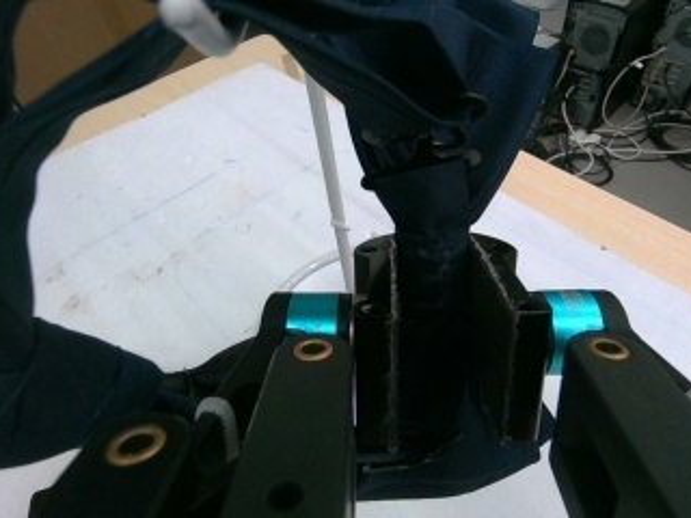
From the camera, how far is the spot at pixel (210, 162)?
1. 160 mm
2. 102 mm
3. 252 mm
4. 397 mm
4
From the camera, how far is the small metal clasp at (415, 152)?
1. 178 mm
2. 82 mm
2
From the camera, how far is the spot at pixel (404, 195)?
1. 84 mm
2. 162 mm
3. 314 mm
1
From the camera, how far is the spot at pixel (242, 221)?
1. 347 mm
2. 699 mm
1
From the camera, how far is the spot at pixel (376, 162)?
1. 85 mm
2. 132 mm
1
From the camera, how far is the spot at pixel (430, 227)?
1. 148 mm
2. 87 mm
2
